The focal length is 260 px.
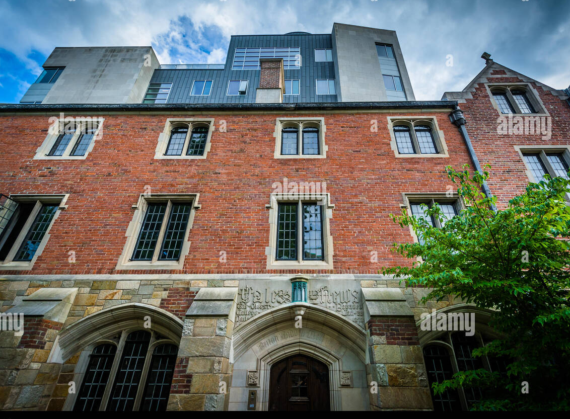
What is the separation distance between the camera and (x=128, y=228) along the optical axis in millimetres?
7747

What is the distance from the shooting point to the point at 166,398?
19.3 feet

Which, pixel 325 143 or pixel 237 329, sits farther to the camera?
pixel 325 143

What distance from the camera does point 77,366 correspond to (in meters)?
6.27

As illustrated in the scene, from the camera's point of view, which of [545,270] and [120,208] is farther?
[120,208]

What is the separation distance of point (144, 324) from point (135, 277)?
1170 millimetres

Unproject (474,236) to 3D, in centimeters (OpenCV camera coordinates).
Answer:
(333, 47, 443)

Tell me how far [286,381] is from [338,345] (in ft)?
4.65

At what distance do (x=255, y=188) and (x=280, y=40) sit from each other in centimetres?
2171

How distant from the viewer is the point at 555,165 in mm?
8428

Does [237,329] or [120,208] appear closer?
[237,329]

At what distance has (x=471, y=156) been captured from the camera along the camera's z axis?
327 inches

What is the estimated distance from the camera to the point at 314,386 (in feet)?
19.1

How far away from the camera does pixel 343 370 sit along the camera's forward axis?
5.81 metres

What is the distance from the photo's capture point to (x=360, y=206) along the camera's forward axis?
303 inches

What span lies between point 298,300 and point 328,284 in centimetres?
86

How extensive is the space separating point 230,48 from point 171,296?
80.8 ft

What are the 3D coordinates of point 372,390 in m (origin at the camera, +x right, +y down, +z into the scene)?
(1.74, 3.58, 5.04)

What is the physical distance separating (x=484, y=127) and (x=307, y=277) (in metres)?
8.45

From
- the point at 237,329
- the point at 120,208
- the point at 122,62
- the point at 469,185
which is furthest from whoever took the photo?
the point at 122,62

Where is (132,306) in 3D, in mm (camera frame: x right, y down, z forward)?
(-3624, 2337, 6490)

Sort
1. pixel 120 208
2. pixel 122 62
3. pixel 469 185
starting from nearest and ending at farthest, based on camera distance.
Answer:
1. pixel 469 185
2. pixel 120 208
3. pixel 122 62

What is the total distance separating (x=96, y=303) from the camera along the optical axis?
261 inches
